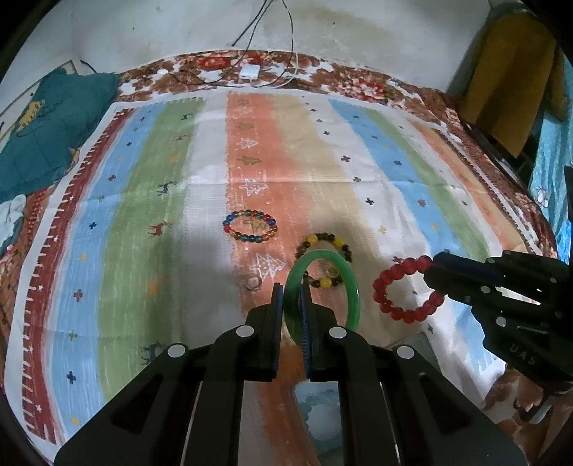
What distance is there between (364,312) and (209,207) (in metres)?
0.251

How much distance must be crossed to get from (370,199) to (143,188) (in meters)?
0.386

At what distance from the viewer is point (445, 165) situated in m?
0.542

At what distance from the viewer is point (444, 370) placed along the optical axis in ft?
0.630

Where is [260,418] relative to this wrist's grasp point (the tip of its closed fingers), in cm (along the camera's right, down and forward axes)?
(-2.9, 14.4, 3.1)

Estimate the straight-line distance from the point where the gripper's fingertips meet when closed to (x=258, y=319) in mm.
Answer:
42

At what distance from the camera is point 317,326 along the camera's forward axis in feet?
0.275

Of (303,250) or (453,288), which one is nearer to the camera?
(453,288)

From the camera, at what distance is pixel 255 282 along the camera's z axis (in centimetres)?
24.9

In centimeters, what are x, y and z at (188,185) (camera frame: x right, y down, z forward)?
(-16.1, -8.2, 31.5)

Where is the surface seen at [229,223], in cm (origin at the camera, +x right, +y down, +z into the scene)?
(-8.3, -1.8, 28.8)

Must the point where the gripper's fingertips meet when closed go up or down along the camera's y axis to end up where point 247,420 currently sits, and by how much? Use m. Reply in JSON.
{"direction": "down", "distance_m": 0.144}

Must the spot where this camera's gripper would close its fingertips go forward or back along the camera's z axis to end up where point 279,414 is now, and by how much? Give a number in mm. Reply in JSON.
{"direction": "forward", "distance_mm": 37}

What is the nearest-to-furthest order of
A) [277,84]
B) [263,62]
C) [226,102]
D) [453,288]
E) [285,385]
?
1. [453,288]
2. [285,385]
3. [226,102]
4. [277,84]
5. [263,62]

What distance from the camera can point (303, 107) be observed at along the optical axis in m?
0.543

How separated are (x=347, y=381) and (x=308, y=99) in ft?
2.306

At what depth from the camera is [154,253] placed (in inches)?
9.53

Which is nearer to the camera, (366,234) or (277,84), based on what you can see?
(366,234)

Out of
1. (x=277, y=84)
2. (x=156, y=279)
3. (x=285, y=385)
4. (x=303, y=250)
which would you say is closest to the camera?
(x=285, y=385)

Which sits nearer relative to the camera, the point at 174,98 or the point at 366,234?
the point at 366,234

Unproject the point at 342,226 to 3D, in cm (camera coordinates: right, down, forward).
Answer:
(7.8, -1.6, 32.1)

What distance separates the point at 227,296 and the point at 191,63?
91.1cm

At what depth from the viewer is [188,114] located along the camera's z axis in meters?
0.444

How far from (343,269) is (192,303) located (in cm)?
17.3

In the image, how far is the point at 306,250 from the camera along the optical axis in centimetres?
28.4

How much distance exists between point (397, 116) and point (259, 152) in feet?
2.067

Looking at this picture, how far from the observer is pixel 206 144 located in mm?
381
